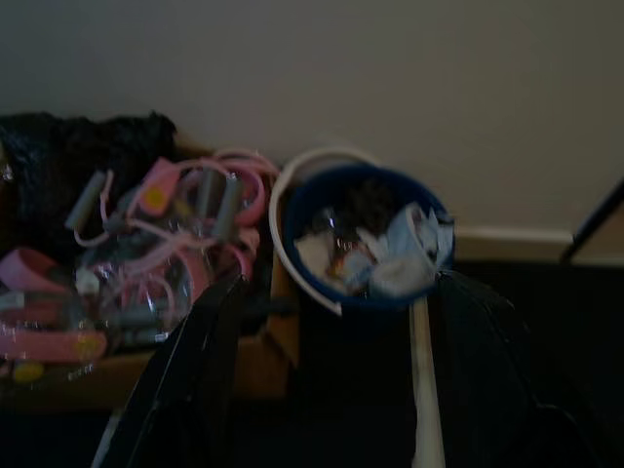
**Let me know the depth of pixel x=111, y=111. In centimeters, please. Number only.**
70.8

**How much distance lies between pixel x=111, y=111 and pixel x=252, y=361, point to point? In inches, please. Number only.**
19.9

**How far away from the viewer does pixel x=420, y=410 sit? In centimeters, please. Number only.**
77.3

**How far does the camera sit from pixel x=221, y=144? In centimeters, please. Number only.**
75.7

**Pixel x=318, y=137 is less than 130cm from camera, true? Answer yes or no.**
Yes

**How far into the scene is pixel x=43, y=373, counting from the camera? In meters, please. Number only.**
0.566

